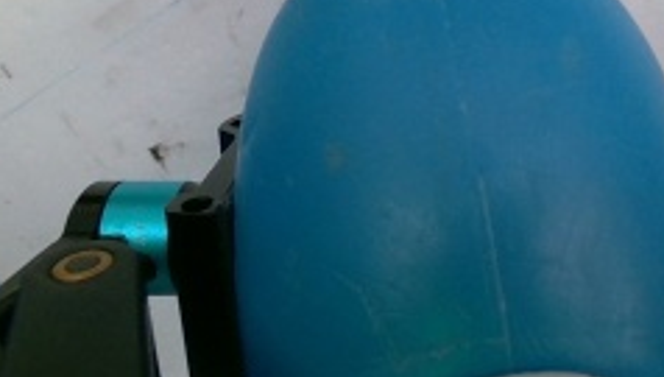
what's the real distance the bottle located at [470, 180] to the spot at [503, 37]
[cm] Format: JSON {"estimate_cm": 2.0}
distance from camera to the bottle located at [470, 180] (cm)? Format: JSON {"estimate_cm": 6.8}
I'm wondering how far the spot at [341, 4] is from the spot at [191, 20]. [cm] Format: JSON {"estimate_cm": 14.2}
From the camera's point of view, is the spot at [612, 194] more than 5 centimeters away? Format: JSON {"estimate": true}
